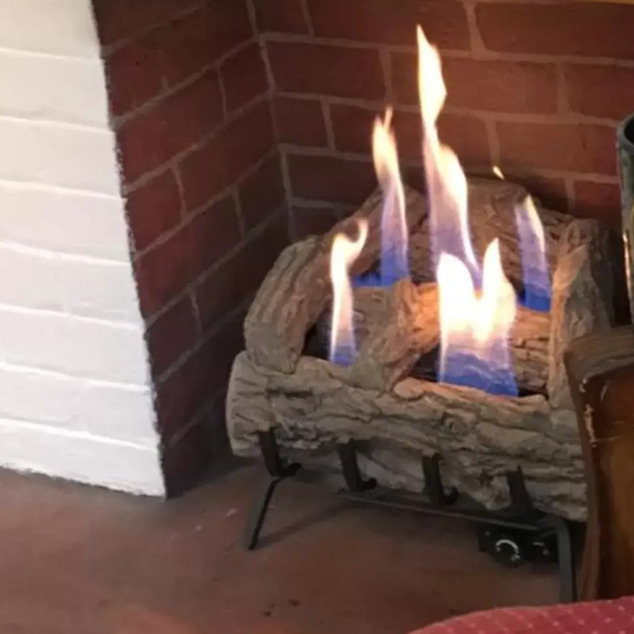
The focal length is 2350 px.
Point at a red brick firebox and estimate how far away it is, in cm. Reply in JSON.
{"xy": [304, 136], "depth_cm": 247.7}
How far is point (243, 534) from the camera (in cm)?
228.7
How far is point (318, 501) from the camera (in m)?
2.335
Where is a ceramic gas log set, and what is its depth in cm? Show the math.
Location: (429, 345)
Edges: (382, 494), (437, 55)
Apparent size = √((437 - 382)² + (494 - 55)²) = 442 px
True size ≈ 41.8 cm
Distance = focal length × true size / apparent size = 2350 × 41.8 / 442 = 222.2 cm
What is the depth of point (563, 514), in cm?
214.6
